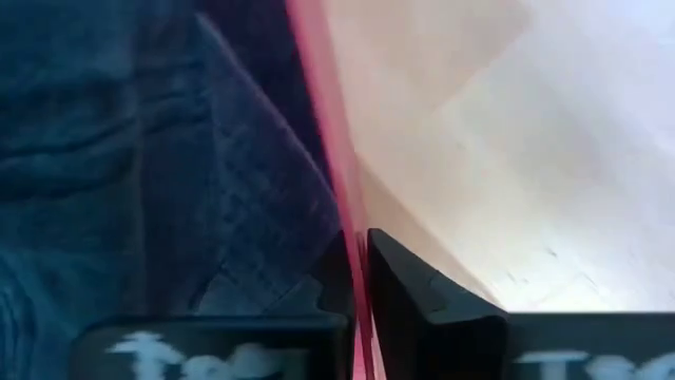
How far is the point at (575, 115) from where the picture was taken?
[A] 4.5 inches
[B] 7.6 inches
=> A
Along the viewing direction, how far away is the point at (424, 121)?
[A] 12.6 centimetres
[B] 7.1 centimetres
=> A
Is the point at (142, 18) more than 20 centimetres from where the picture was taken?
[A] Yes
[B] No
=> B
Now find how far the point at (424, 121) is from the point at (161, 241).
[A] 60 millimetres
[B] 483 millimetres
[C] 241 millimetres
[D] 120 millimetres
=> D
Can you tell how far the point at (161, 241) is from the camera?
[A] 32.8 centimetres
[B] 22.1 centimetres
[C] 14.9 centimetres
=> C
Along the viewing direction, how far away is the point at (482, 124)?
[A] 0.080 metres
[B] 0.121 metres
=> B
